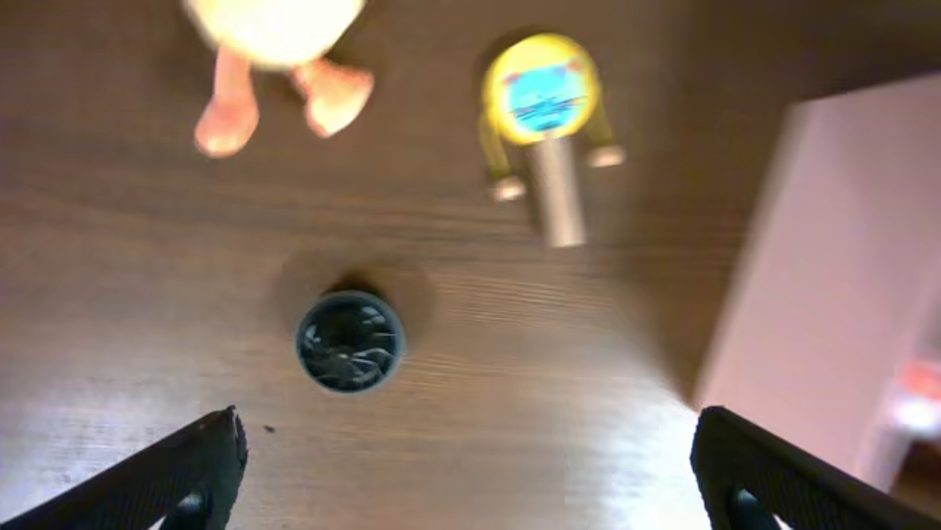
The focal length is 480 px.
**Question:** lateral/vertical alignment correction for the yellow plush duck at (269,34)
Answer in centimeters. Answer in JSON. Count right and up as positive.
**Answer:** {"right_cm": -8.0, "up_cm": 7.2}

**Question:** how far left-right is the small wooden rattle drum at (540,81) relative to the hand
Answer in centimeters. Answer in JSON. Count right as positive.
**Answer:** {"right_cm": 3.3}

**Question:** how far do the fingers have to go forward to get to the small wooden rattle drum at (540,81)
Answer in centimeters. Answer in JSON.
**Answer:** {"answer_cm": 17.7}

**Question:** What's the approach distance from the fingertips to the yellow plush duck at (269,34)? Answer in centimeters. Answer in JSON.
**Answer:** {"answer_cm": 13.8}

